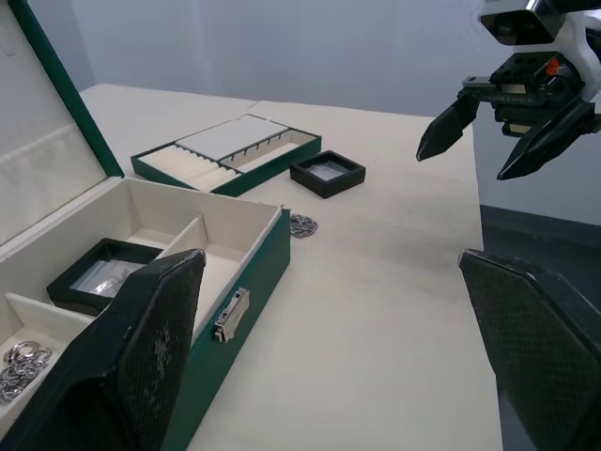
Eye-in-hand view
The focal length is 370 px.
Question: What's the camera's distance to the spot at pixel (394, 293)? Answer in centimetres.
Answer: 30.3 cm.

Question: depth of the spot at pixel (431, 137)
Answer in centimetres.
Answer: 30.0 cm.

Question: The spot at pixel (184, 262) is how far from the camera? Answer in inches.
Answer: 3.4 in.

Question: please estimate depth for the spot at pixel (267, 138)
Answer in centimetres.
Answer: 53.2 cm.

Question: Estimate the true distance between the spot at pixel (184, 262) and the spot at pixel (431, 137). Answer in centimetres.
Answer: 26.3 cm.

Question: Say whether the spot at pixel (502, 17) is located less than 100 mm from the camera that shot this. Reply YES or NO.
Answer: NO.

